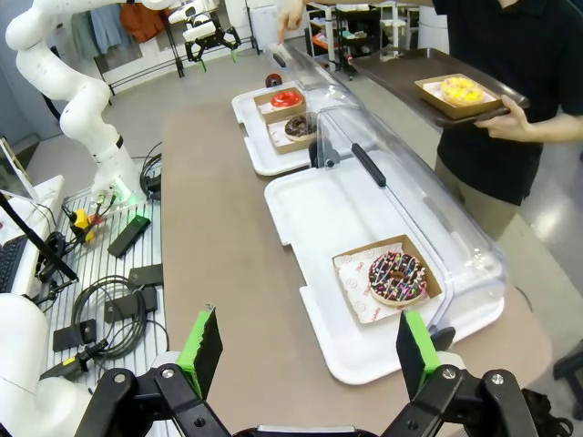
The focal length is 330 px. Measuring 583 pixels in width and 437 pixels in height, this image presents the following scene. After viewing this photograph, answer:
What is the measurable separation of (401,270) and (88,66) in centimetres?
425.4

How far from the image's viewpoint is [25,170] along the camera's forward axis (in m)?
2.869

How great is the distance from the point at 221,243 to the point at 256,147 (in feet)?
0.999

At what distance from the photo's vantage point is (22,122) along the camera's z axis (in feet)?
9.790

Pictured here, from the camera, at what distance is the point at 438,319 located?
1.173 ft

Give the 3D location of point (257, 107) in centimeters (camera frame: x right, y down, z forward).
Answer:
(-10.5, -35.2, 95.2)

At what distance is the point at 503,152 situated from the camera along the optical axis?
2.101 feet

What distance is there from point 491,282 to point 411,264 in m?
0.166

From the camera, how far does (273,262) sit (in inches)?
23.48

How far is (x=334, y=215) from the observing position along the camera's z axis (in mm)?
639

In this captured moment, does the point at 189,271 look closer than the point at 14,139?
Yes

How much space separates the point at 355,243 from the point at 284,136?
15.34 inches

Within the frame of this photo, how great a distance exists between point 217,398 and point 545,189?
2.217 meters

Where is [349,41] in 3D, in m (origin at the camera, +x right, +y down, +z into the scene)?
(0.525, -1.676, 2.678)

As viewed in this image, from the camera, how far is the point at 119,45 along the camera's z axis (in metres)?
3.070

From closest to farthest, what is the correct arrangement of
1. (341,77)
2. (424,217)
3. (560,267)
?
(424,217), (560,267), (341,77)

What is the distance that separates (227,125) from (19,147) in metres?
4.156

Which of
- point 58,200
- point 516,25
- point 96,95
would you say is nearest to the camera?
point 516,25

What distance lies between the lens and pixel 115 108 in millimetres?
3373

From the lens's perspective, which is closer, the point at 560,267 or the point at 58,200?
the point at 58,200

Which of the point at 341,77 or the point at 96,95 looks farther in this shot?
the point at 341,77

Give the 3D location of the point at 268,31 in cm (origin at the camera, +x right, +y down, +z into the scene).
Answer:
(-29.3, -237.7, 358.6)

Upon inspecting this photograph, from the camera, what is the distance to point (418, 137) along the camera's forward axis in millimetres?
2186
